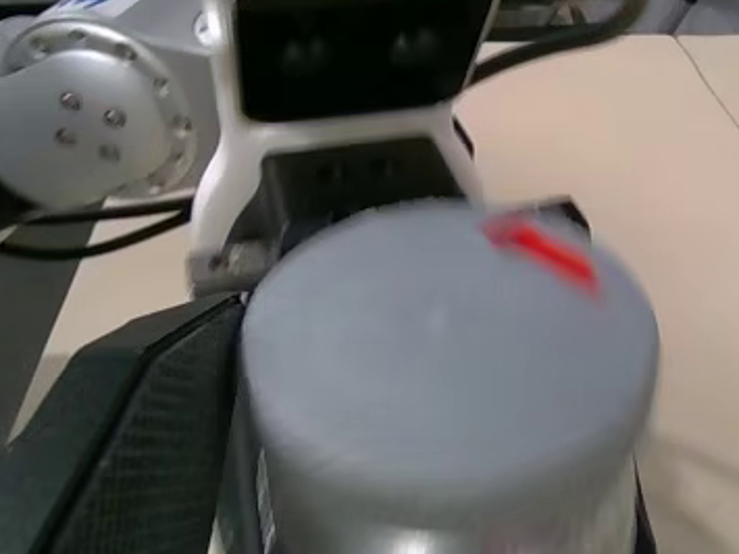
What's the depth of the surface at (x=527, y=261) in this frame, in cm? 9.7
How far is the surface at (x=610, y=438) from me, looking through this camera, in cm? 8.3
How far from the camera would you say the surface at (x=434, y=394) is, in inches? 3.3
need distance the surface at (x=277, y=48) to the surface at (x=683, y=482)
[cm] 26.7
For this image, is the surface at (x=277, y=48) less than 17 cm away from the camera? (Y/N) Y
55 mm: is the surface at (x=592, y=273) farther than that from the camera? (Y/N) Y
